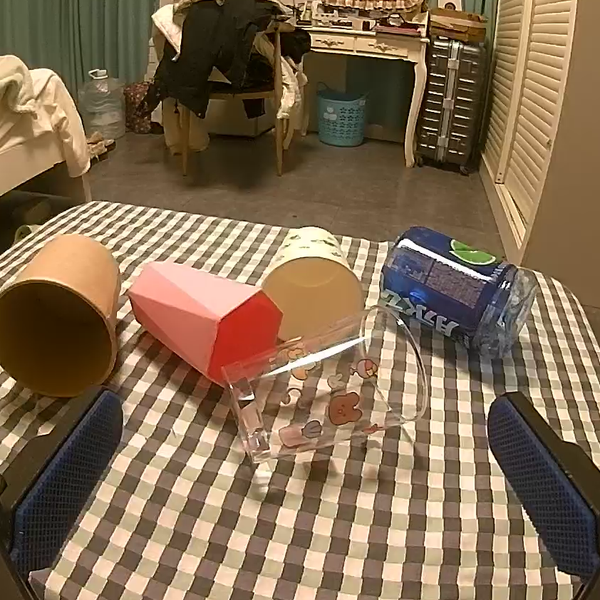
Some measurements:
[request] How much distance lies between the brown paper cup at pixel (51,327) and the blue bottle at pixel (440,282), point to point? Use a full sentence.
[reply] The segment joining the brown paper cup at pixel (51,327) and the blue bottle at pixel (440,282) has a length of 28.3cm.
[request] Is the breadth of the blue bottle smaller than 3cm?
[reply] no
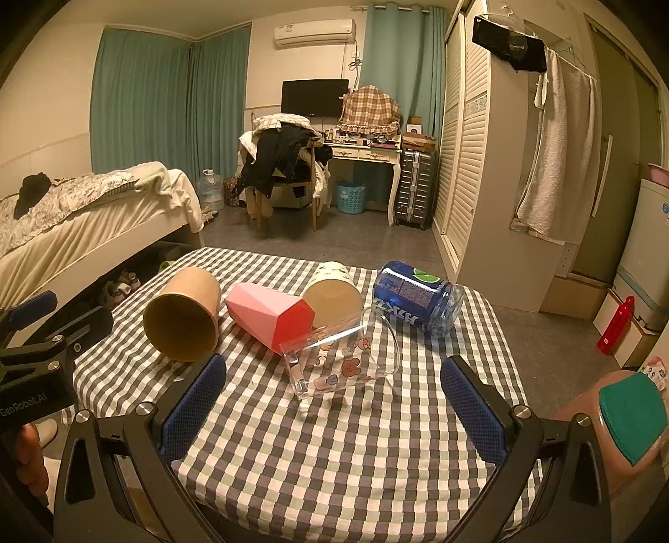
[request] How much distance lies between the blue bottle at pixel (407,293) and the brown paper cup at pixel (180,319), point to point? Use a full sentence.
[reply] The segment joining the blue bottle at pixel (407,293) and the brown paper cup at pixel (180,319) has a length of 28.6cm.
